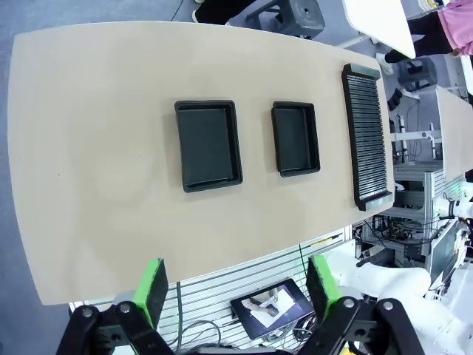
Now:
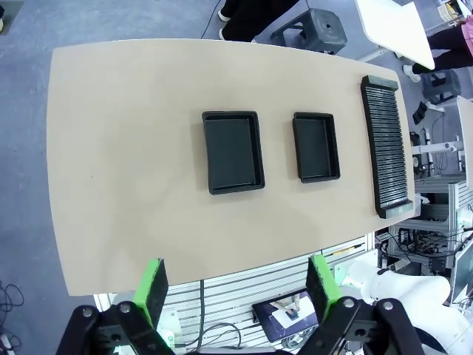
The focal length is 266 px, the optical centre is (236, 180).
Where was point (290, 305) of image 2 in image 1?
[269, 299]
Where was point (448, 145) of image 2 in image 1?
[425, 134]
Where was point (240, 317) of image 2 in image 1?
[218, 314]
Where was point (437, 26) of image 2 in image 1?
[416, 15]
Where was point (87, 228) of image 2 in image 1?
[55, 233]
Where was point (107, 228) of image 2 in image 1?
[76, 232]
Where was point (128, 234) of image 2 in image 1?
[99, 238]
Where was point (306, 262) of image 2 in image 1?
[284, 255]
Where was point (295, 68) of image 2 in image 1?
[275, 54]
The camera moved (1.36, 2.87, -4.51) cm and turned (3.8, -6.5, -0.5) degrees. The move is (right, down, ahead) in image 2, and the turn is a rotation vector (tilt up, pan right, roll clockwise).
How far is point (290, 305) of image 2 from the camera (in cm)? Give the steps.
Same point in image 1: (269, 299)
Lens distortion: too large to triangulate
Depth ≈ 80.4 cm
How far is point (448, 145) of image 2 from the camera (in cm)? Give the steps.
Same point in image 1: (425, 134)
Lens distortion: too large to triangulate
Depth ≈ 132.0 cm
